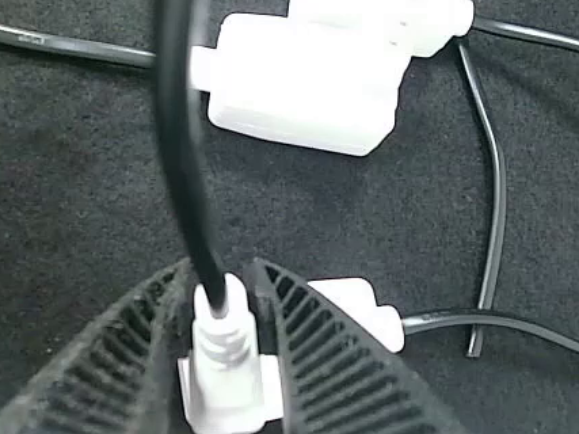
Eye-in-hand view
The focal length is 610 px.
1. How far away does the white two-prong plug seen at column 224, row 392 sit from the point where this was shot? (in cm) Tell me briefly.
Depth: 12.1 cm.
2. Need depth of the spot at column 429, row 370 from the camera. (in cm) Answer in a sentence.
I'd estimate 17.0 cm.
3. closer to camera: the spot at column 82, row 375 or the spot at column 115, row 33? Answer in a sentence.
The spot at column 82, row 375 is nearer the lens.
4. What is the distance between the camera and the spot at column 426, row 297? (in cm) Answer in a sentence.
The spot at column 426, row 297 sits about 17.5 cm away.
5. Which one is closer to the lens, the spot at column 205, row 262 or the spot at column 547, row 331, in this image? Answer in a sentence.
That's the spot at column 205, row 262.
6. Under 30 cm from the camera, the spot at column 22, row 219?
Yes.
